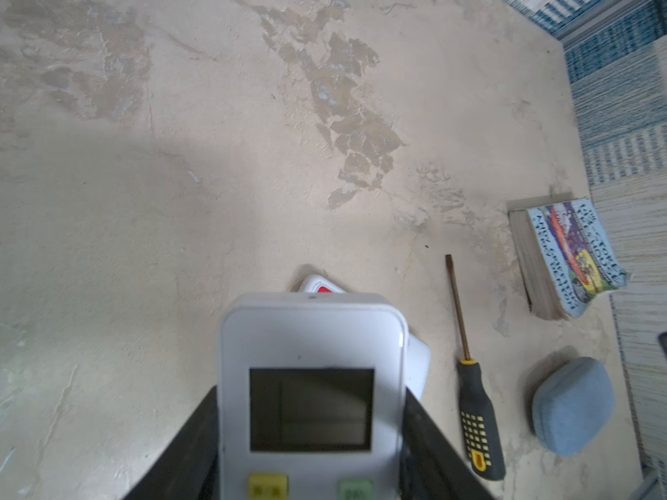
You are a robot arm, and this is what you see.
Q1. Camera-to-white remote at [309, 342] range?
Options: 7.9 centimetres | 11.5 centimetres | 5.4 centimetres
A1. 7.9 centimetres

Q2. Estimate the camera's range to the screwdriver at [476, 416].
Options: 56.3 centimetres | 13.3 centimetres | 6.5 centimetres | 27.4 centimetres
A2. 27.4 centimetres

Q3. Give the depth of the point at [419, 455] relative to the camera.
Options: 13.6 centimetres | 3.9 centimetres | 2.1 centimetres | 7.3 centimetres
A3. 7.3 centimetres

